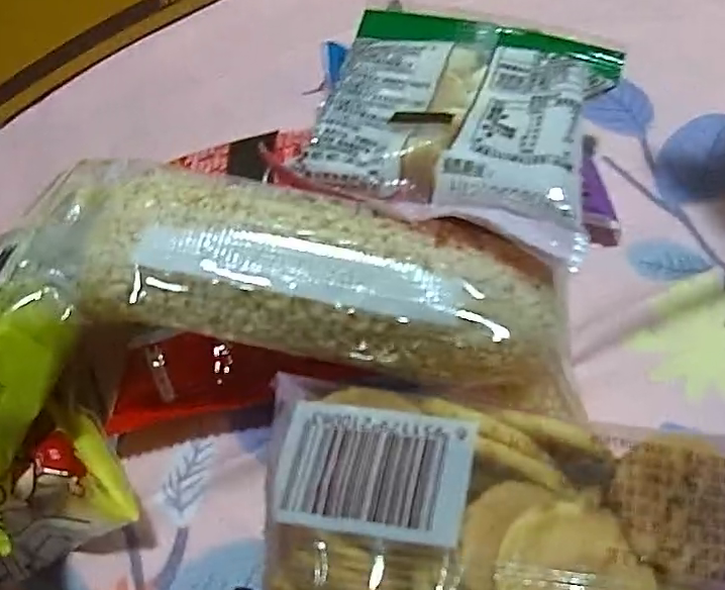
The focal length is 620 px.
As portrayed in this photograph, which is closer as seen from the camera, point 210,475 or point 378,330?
point 378,330

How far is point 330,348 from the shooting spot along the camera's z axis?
0.367 ft

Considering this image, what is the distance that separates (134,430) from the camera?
142mm

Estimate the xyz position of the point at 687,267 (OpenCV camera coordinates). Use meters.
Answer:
(0.079, -0.009, 0.139)

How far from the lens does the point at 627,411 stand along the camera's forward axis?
12.2 centimetres

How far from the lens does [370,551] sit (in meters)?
0.089

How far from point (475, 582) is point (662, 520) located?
32 mm

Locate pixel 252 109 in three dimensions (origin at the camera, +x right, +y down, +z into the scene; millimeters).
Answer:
(-39, -64, 205)

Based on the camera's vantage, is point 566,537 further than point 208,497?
No

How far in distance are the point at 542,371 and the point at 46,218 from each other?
110mm

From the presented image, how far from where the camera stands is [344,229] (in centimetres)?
11.4

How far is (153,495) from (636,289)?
4.86 inches

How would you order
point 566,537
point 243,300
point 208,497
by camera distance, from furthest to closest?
point 208,497 → point 243,300 → point 566,537

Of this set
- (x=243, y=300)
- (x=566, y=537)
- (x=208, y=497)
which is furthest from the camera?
(x=208, y=497)

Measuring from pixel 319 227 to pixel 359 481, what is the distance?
45mm

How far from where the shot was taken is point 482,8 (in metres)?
0.219

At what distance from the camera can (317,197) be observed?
11.9cm

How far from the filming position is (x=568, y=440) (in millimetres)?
95

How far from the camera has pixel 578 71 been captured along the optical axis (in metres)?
0.135

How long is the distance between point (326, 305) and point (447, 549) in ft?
0.149

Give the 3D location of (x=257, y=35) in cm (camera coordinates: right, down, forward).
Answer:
(-4.6, -10.5, 23.4)

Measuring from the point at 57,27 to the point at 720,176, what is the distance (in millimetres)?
262
